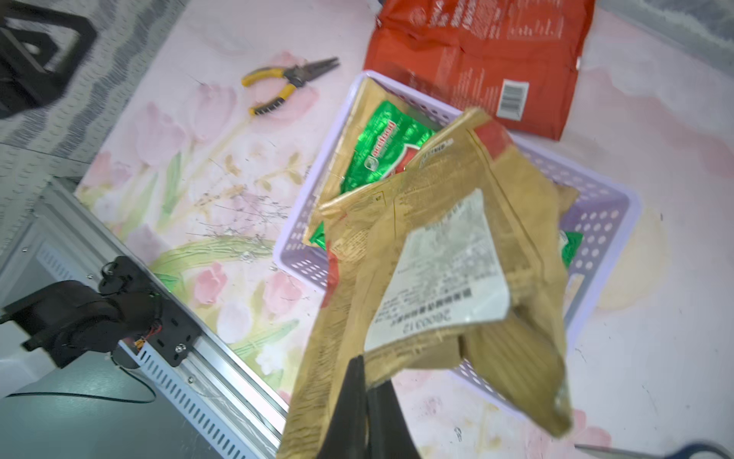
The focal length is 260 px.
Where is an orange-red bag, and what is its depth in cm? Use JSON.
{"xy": [493, 54], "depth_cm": 35.5}
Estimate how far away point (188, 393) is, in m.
0.42
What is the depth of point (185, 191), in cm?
43.8
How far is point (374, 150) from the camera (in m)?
0.32
